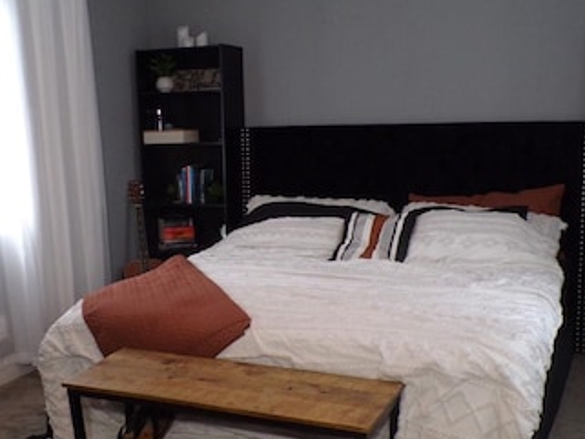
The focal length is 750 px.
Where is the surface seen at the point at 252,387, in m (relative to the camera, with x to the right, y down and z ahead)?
(-0.13, 0.54, 2.37)

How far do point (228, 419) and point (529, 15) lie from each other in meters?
2.73

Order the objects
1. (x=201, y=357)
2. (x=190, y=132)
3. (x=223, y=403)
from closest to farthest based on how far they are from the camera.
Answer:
(x=223, y=403) → (x=201, y=357) → (x=190, y=132)

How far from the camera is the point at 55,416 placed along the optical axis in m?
2.83

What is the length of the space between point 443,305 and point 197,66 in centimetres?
254

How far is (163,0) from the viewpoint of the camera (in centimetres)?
488

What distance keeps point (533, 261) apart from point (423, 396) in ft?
4.28

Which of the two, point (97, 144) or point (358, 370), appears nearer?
point (358, 370)

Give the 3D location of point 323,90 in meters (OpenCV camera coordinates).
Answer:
(0.18, -0.77, 4.56)

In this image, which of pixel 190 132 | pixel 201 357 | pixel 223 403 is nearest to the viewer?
pixel 223 403

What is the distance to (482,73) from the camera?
165 inches

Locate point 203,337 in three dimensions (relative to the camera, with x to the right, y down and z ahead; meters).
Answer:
(-0.32, 0.43, 2.68)

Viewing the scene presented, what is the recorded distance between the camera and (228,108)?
4610mm

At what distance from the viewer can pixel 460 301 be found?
289 centimetres

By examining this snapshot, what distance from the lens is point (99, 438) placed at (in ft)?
9.24

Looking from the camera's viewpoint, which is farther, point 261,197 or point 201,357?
point 261,197

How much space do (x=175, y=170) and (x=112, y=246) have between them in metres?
0.68

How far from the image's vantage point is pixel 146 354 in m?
2.71

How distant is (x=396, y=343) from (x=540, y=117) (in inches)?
83.5

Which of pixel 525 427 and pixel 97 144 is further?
pixel 97 144

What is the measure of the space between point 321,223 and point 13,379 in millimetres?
1810

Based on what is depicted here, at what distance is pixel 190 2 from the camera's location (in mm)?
4807

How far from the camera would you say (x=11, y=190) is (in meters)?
3.75
